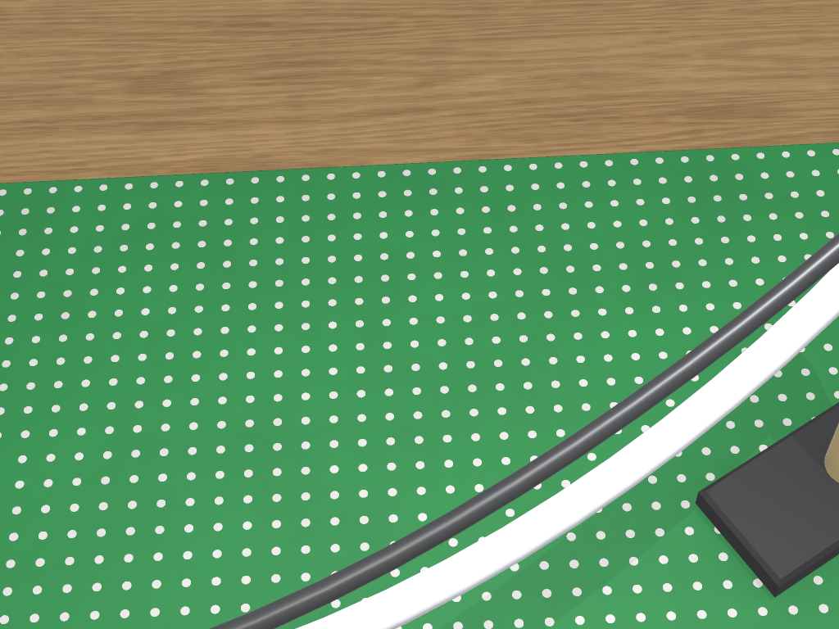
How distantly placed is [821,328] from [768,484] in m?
0.178

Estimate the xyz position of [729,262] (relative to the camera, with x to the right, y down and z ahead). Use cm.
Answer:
(15.2, -2.6, 75.8)

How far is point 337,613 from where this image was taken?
478 mm

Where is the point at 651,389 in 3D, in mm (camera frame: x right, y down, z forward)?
(72, 23, 480)

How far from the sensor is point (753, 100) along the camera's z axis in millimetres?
1736

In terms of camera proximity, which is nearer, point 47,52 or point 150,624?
point 150,624

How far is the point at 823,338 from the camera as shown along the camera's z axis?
28.83 inches

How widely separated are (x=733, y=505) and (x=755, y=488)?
0.013 meters

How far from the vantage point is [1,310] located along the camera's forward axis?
754 millimetres

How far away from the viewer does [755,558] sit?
65.8 centimetres

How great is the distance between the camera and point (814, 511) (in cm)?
66.7

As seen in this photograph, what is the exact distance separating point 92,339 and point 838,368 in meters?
0.354

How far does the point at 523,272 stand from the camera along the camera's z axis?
75.8 cm

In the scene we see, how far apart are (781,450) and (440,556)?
0.518ft

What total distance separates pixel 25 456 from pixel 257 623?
307mm

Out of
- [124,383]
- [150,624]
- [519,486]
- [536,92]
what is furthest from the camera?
[536,92]

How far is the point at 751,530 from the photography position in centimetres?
66.3

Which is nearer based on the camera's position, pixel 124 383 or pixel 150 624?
pixel 150 624

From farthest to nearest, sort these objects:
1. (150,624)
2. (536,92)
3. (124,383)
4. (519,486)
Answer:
1. (536,92)
2. (124,383)
3. (150,624)
4. (519,486)

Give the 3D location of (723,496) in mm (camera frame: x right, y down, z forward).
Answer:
(132, 79, 672)

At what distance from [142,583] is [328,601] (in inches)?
9.75

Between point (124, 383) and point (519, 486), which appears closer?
point (519, 486)

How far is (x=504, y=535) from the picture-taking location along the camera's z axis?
0.504 m
